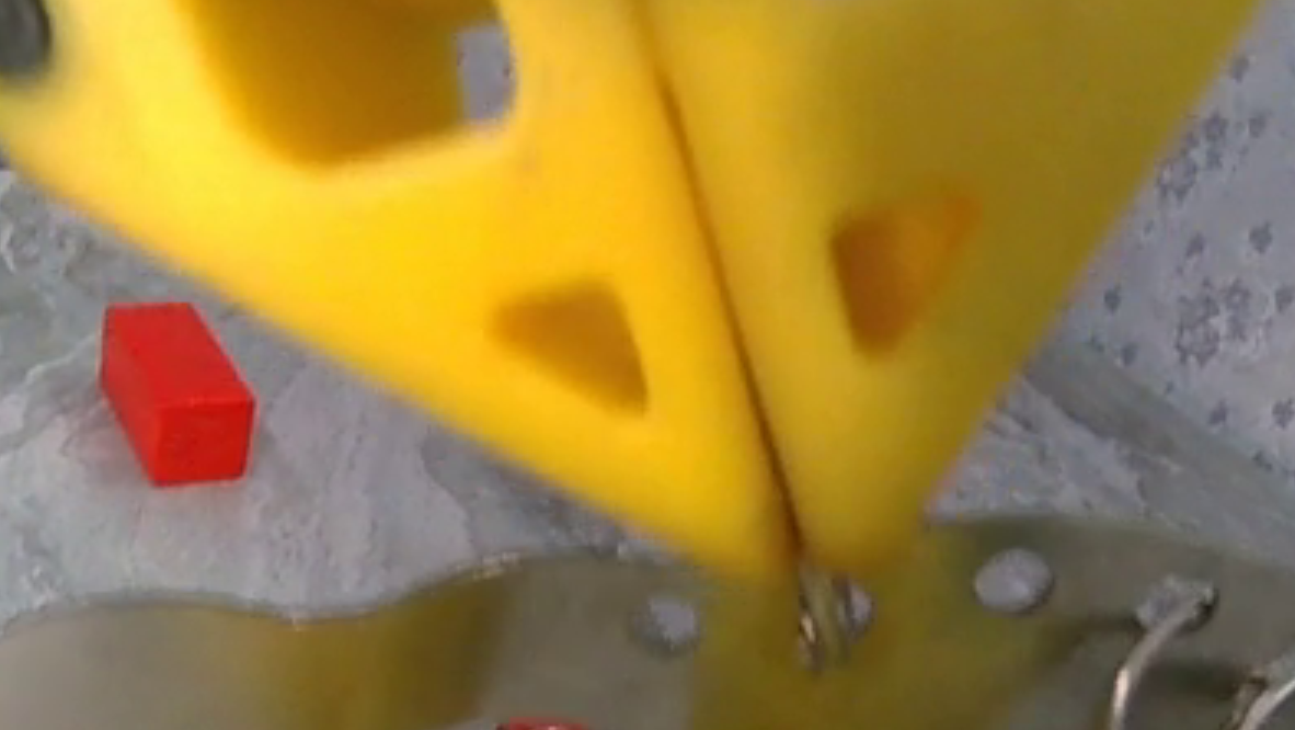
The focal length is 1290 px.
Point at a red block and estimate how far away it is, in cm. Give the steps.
Pixel: (179, 396)
Edges: (119, 421), (229, 362)
Size in the image = √((229 − 119)² + (421 − 362)²) = 125 px
True size ≈ 3.9 cm
Distance from the camera = focal length × true size / size in the image = 1290 × 3.9 / 125 = 40.2 cm
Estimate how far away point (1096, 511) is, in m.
0.53
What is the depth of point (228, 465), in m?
0.39
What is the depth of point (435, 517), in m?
0.40
